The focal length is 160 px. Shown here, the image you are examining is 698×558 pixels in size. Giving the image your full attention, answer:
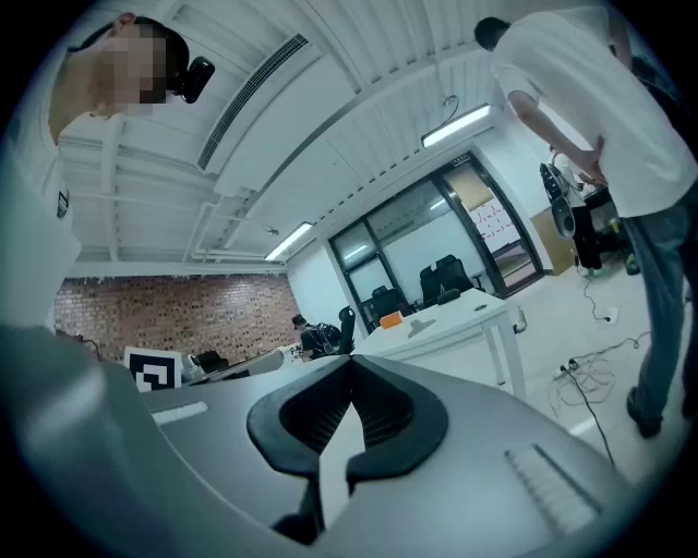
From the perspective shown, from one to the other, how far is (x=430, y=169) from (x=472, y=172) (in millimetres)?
818

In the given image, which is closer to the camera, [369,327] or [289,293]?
[369,327]

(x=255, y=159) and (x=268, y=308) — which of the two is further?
(x=268, y=308)

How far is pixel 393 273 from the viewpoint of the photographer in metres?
3.112

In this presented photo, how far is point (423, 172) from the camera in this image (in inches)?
104.95

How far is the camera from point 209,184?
1470 millimetres

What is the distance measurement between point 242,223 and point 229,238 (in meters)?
0.411

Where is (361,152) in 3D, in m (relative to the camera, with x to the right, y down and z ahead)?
(0.161, -1.784, 2.069)

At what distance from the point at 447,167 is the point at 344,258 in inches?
111.54

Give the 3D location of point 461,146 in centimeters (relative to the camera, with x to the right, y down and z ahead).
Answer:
(199.1, -229.8, 216.7)

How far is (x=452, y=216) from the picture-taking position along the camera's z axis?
8.589 ft

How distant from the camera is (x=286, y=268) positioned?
3.887m

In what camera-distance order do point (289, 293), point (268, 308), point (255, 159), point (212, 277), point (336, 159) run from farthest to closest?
point (289, 293), point (268, 308), point (212, 277), point (336, 159), point (255, 159)

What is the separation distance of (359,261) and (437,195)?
6.594 feet

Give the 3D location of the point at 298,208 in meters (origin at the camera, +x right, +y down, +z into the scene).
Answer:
(-0.922, -1.174, 2.737)

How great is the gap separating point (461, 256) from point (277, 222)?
3363 millimetres

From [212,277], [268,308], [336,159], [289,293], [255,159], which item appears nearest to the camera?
[255,159]

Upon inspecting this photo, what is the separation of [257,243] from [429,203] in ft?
11.238

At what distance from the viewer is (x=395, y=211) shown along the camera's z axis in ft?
10.142

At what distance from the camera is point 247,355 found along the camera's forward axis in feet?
7.716

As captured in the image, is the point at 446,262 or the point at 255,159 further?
the point at 446,262

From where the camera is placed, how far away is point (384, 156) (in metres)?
2.293

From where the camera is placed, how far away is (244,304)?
2.760 meters
